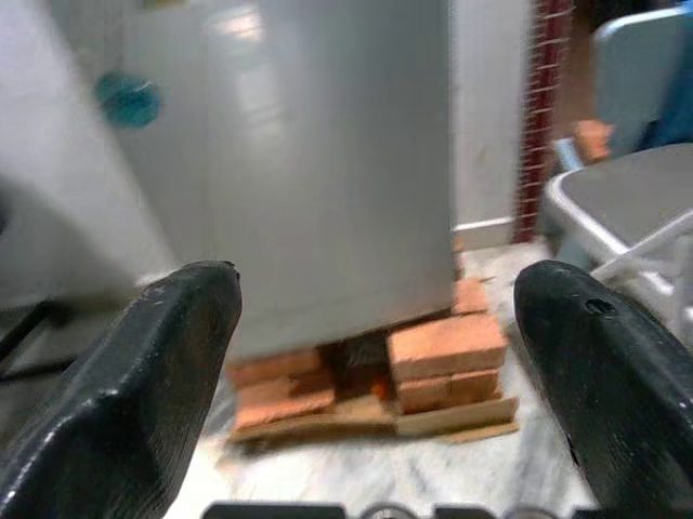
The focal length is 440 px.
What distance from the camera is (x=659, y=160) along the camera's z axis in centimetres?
79.4

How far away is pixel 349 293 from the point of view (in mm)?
829

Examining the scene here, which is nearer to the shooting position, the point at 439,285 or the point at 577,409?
the point at 577,409

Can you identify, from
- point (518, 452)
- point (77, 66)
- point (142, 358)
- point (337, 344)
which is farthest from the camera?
point (337, 344)

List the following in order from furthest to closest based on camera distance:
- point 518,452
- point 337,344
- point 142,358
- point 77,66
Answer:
1. point 337,344
2. point 518,452
3. point 77,66
4. point 142,358

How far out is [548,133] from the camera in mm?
1010

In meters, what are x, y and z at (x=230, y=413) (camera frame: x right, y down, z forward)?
(-0.257, 0.329, 0.953)

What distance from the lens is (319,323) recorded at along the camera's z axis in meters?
0.848

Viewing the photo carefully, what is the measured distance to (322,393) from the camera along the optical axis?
2.917 ft

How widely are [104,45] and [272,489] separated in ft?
2.484

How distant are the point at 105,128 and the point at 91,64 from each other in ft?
0.255

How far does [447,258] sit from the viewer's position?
0.800 meters

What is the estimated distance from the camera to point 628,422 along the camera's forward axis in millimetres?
66

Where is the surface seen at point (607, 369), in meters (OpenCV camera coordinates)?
(0.042, 0.017, 0.070)

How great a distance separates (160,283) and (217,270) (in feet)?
0.039

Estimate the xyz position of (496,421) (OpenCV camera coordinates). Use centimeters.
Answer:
(28.7, 30.8, 84.9)

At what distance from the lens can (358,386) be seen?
3.129 ft

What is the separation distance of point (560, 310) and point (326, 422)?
0.837m

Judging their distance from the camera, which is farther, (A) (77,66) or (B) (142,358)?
(A) (77,66)

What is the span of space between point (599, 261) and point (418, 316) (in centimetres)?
33.3

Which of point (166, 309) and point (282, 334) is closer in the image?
point (166, 309)

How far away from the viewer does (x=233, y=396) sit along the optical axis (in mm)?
985

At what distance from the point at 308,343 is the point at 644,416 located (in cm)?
82.9
